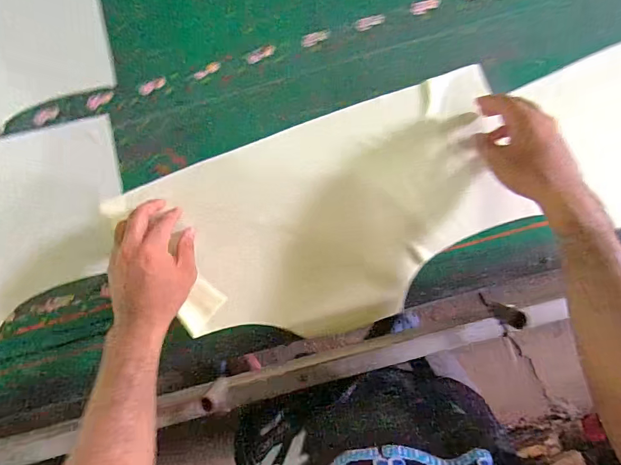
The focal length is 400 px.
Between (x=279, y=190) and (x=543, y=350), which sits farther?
(x=543, y=350)

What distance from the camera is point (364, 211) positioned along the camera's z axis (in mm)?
516

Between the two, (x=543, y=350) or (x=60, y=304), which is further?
(x=543, y=350)

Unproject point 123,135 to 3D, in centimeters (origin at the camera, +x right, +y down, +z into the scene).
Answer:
(-25.4, -13.2, 55.4)

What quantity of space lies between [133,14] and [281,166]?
0.280 meters

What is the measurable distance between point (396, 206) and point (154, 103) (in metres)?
0.358

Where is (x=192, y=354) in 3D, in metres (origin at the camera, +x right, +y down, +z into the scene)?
(-0.158, 0.165, 0.543)

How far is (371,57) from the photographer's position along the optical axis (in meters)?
0.557

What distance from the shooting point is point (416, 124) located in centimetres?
52.2

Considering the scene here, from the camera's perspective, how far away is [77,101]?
56.3 centimetres

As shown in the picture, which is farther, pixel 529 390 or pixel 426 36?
pixel 529 390

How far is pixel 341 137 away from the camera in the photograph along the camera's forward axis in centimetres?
52.5

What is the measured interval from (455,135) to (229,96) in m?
0.308

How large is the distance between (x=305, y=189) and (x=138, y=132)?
24.4 cm

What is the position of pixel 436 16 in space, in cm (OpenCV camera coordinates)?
(17.2, -29.5, 54.4)

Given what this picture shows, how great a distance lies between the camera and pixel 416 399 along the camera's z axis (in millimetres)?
577

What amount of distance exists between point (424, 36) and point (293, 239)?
333 mm

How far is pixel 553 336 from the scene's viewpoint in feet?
1.944

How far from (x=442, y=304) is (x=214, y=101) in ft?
1.351

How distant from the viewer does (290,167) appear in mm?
531

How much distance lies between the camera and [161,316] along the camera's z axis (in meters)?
0.457
